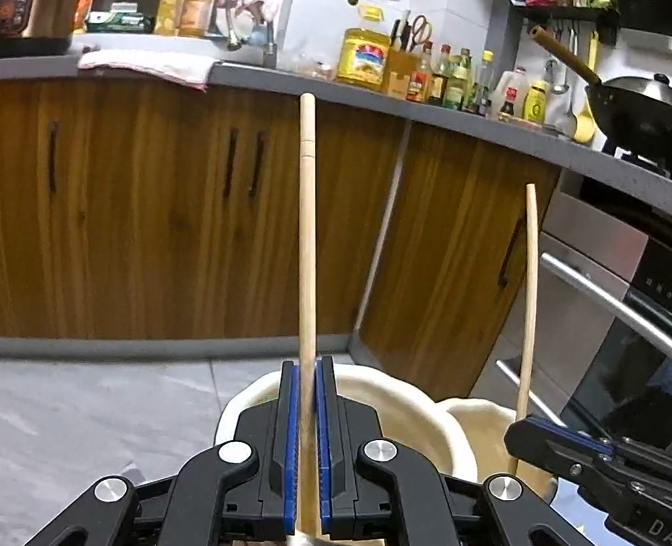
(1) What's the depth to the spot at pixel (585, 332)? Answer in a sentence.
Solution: Judging by eye, the spot at pixel (585, 332) is 54.8 centimeters from the camera.
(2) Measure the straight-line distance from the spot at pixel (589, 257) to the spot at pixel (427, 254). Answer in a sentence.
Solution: The direct distance between the spot at pixel (589, 257) and the spot at pixel (427, 254) works out to 42.8 centimeters.
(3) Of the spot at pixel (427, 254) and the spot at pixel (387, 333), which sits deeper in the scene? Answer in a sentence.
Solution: Given the spot at pixel (427, 254) and the spot at pixel (387, 333), the farther one from the lens is the spot at pixel (387, 333).
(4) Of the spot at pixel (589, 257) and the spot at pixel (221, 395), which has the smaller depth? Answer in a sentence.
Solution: Of the spot at pixel (221, 395) and the spot at pixel (589, 257), the one nearer the lens is the spot at pixel (589, 257).
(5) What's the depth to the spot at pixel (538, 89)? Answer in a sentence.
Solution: The spot at pixel (538, 89) has a depth from the camera of 112.4 centimeters.
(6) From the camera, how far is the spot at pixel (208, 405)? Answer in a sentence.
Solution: The distance between the lens and the spot at pixel (208, 405) is 95.8 centimeters.
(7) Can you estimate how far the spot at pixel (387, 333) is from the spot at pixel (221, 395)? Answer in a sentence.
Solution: The distance separating the spot at pixel (221, 395) and the spot at pixel (387, 333) is roughly 47.8 centimeters.
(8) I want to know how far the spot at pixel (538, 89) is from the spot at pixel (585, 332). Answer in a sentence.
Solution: In the real scene, the spot at pixel (538, 89) and the spot at pixel (585, 332) are separated by 95.0 centimeters, point to point.
